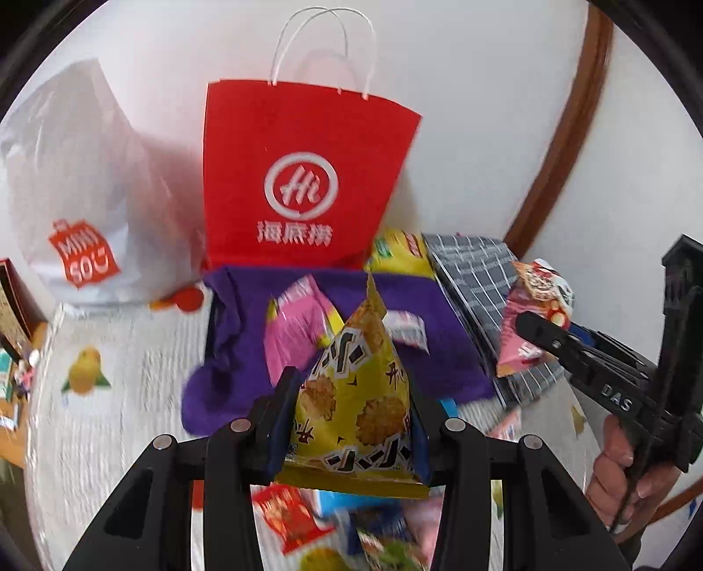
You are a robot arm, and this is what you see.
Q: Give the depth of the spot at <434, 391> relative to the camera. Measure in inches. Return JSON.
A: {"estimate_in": 13}
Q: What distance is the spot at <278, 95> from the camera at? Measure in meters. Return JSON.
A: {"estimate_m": 0.20}
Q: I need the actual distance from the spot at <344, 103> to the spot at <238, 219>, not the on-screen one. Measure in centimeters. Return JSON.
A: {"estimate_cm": 18}
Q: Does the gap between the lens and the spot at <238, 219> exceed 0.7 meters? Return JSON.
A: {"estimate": false}
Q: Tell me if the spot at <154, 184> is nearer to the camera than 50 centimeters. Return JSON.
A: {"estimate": true}
